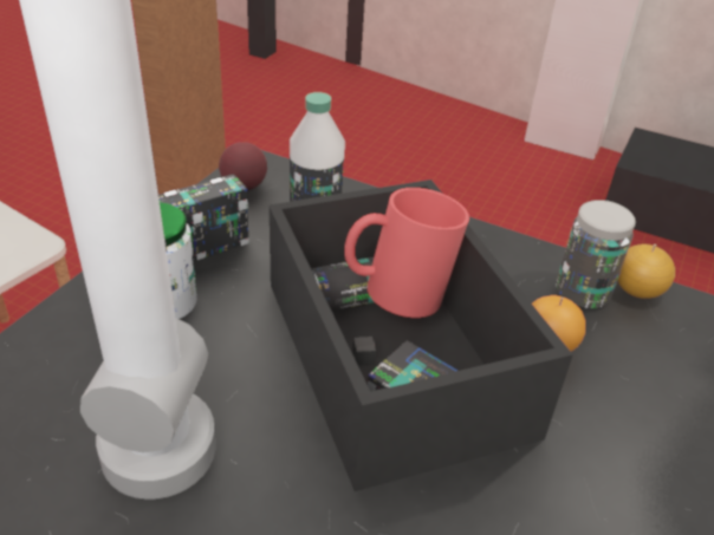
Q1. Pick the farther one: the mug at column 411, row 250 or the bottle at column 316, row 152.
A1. the bottle

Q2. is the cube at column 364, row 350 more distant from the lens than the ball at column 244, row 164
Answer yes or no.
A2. no

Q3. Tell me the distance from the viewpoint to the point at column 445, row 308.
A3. 34.6 inches

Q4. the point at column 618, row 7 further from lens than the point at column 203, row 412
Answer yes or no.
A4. yes

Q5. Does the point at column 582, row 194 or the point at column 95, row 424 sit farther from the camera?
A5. the point at column 582, row 194

